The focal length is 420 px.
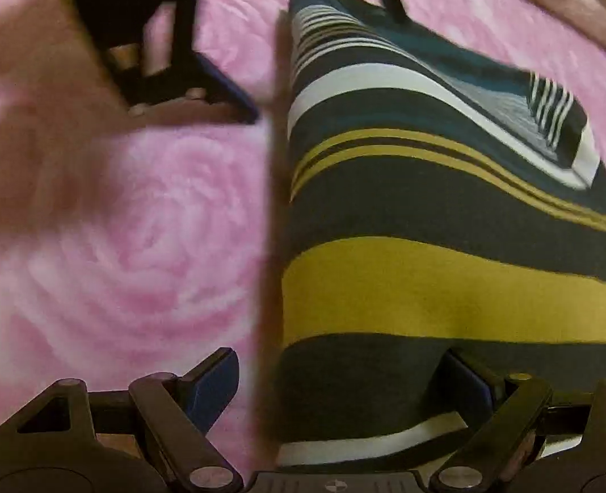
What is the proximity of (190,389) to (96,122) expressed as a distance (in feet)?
0.44

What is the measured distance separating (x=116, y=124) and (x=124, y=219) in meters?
0.05

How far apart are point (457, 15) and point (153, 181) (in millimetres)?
350

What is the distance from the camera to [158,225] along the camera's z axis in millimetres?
164

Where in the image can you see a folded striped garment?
[450,224]

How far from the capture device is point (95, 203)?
6.18 inches

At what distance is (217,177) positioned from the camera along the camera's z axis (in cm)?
18.2

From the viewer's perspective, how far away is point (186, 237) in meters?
0.17

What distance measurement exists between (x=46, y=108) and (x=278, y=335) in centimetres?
14.7

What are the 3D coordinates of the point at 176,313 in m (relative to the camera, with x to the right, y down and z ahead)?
(-0.048, 0.025, 0.155)

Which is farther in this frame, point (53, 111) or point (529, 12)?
point (529, 12)

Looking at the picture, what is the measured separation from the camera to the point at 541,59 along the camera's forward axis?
402mm

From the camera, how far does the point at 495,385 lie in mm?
90

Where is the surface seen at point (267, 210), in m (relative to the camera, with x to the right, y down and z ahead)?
(-0.016, -0.016, 0.185)

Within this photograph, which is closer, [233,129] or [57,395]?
[57,395]

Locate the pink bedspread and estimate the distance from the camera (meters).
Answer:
[81, 230], 0.151 meters

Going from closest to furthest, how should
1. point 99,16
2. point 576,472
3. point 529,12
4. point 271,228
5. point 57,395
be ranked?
point 576,472
point 57,395
point 99,16
point 271,228
point 529,12

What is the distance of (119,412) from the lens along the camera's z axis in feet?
0.26

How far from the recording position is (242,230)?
0.18 meters
